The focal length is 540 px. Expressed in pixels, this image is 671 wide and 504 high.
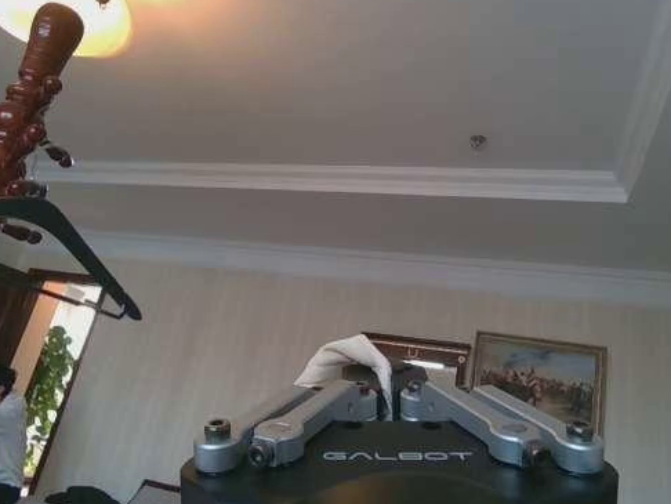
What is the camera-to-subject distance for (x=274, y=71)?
8.138 ft

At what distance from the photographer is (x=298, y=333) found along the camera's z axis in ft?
13.28

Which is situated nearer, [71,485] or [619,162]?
[619,162]

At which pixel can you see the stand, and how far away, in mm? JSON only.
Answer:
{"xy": [0, 163], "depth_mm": 960}

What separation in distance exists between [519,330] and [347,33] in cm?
230.5

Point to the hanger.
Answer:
[65,235]

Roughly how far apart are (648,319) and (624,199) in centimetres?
110.3

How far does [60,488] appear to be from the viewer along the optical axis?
4.13 meters

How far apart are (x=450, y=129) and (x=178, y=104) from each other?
1438mm

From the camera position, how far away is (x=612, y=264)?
3424mm

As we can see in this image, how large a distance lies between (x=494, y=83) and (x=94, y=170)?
2863 mm

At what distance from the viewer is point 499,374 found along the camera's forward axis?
347.5cm

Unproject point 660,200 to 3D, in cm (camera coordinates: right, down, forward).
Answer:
(161.1, -25.4, 261.4)

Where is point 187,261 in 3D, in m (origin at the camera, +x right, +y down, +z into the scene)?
(-1.255, 0.081, 4.617)

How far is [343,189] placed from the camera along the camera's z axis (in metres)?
3.19

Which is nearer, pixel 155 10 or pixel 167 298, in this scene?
pixel 155 10

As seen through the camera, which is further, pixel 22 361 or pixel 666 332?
pixel 22 361

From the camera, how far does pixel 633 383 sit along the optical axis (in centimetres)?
323.4

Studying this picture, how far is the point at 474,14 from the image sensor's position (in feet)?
6.33
